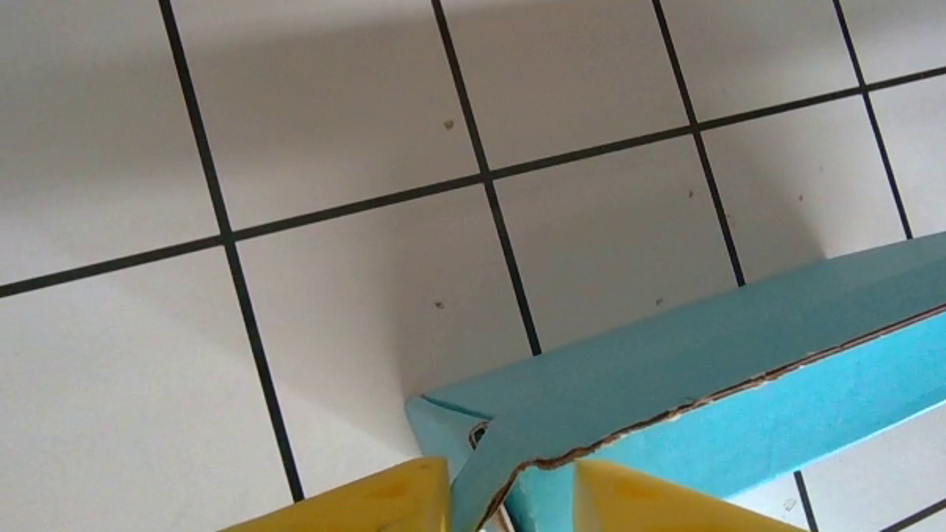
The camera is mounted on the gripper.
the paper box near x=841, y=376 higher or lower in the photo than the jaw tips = higher
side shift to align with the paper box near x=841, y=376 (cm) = 7 to the right
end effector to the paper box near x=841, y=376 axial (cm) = 4
